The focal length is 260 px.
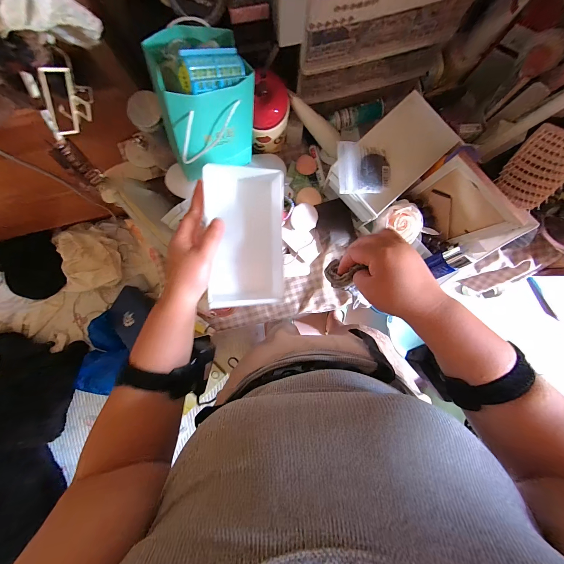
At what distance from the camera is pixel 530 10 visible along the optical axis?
35.3 centimetres

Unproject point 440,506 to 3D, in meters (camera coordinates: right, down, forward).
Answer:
(0.096, 0.136, 0.155)

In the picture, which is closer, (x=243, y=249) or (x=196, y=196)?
(x=196, y=196)

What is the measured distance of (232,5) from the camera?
30.7cm

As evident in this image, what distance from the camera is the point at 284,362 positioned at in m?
0.328

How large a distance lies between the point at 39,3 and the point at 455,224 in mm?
582

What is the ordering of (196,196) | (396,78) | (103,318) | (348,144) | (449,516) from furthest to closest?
(103,318) > (396,78) > (348,144) > (196,196) > (449,516)

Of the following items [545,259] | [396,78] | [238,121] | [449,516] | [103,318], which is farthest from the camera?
[103,318]

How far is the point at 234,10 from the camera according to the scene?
1.032 ft

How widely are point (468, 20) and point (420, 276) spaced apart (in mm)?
474

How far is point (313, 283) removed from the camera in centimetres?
51.9

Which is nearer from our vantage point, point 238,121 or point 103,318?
point 238,121

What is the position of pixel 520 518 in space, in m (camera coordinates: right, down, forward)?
(0.150, 0.149, 0.161)

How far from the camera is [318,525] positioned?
0.487 ft

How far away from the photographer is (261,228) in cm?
37.9

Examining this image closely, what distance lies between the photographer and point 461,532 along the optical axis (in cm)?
14.4

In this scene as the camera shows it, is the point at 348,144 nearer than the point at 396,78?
Yes

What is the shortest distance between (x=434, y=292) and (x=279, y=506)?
232mm

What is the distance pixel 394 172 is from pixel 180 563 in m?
0.488

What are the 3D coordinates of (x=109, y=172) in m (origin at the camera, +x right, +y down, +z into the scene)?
(-0.354, -0.226, 0.525)

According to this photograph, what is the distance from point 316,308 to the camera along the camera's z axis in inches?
20.83

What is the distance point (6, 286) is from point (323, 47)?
1121mm

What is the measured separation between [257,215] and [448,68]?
1.508 ft
